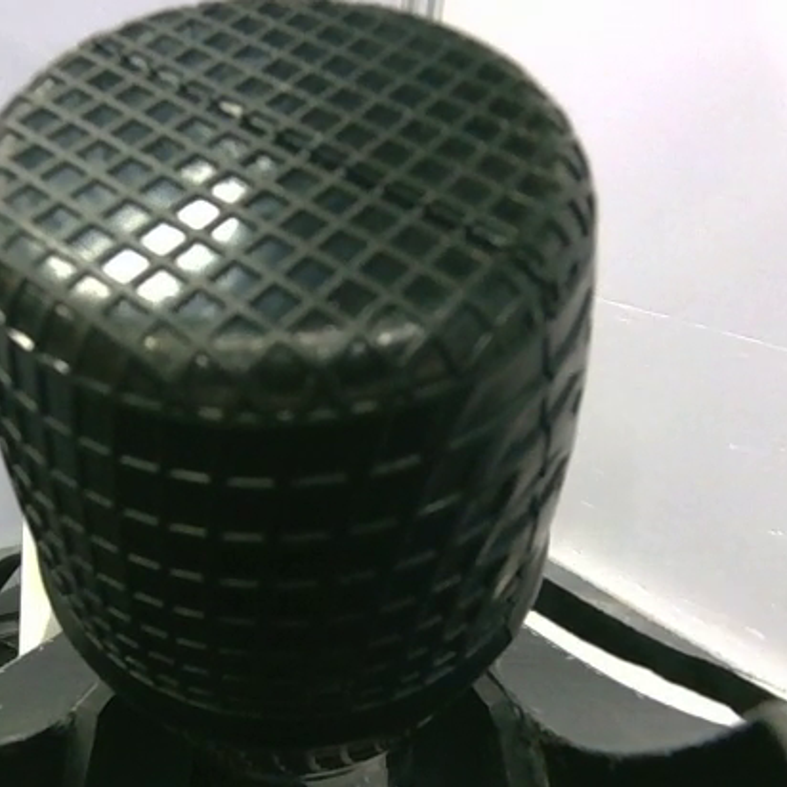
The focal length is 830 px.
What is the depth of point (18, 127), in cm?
6.1
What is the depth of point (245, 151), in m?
0.059
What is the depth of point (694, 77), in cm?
62.2
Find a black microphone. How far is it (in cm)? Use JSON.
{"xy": [276, 224], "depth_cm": 5.5}
